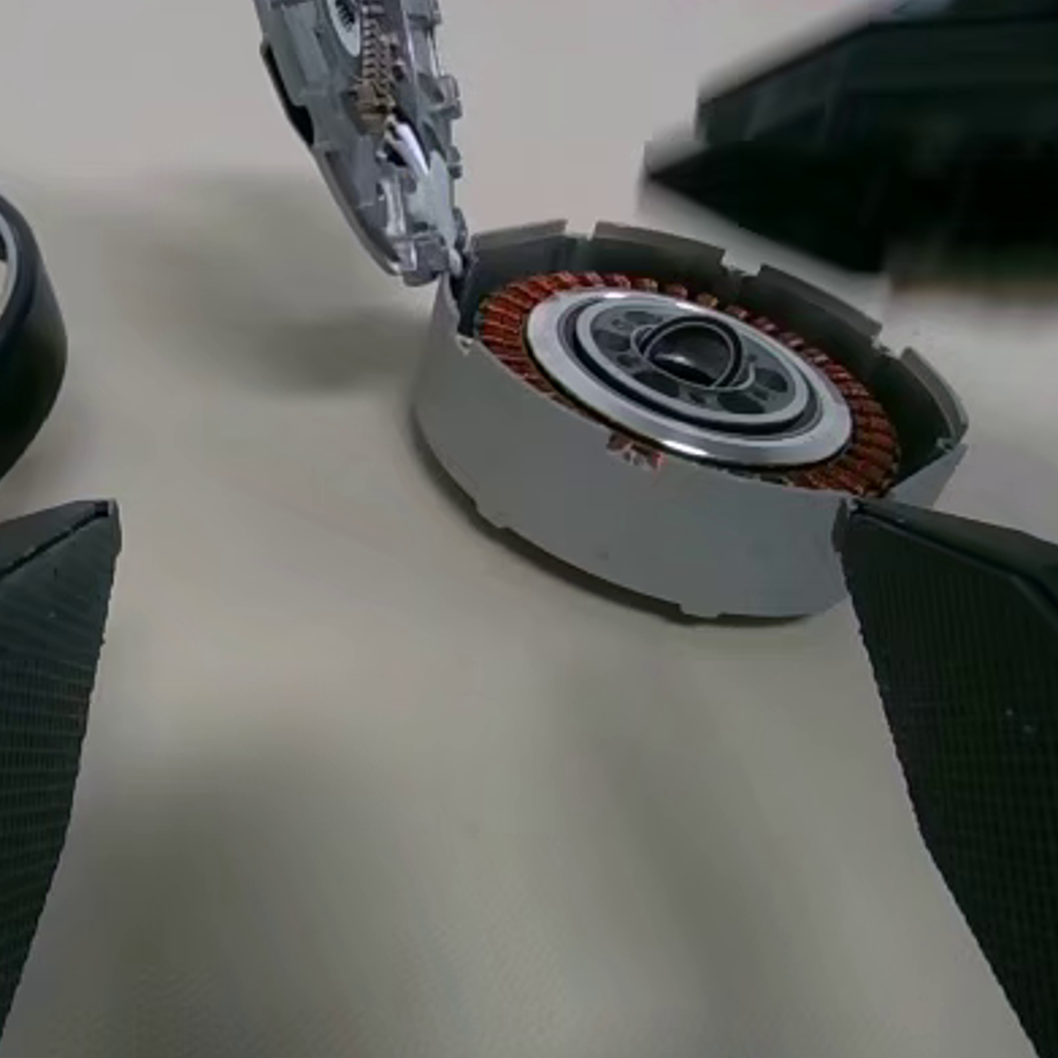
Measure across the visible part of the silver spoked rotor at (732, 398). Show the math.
Actual size ≈ 5.8 cm
Edges: (536, 309), (841, 448)
Size in the image = √((841 − 536)² + (448 − 309)²) = 335 px
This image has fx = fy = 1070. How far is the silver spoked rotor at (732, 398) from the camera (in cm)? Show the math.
Depth = focal length × actual size / size in the image = 1070 × 5.8 / 335 = 18.5 cm
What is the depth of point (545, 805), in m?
0.137
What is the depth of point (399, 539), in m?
0.175
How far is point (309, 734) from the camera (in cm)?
13.9
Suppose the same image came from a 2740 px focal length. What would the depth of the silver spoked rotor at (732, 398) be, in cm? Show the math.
Depth = focal length × actual size / size in the image = 2740 × 5.8 / 335 = 47.4 cm
